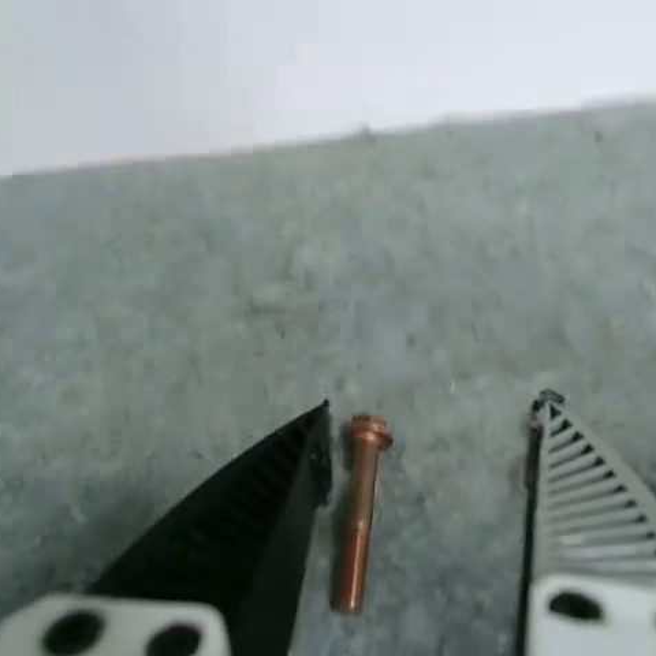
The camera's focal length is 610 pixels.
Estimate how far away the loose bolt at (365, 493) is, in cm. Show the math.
Actual span ≈ 7.1 cm
Endpoints: (355, 613), (373, 416)
Span in the image = √((373 − 355)² + (613 − 416)²) = 198 px
Depth = focal length × actual span / span in the image = 610 × 7.1 / 198 = 21.9 cm
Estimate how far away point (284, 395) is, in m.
0.274
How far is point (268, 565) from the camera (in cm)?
8.9
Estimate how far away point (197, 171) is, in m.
0.422
